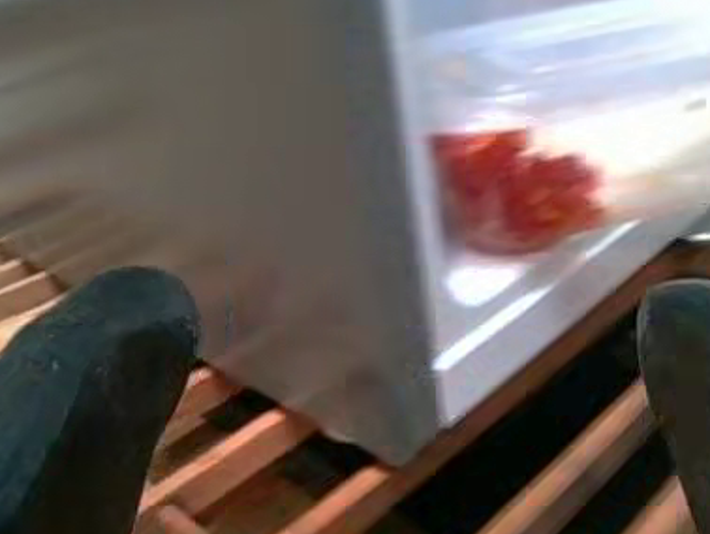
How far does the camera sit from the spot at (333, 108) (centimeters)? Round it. approximately 19cm
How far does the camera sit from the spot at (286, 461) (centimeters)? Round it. approximately 27cm
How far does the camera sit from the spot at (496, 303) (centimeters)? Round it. approximately 26cm
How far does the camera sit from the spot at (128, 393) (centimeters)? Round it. approximately 8cm
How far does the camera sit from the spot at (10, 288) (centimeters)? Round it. approximately 42cm
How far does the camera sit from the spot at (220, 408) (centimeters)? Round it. approximately 30cm
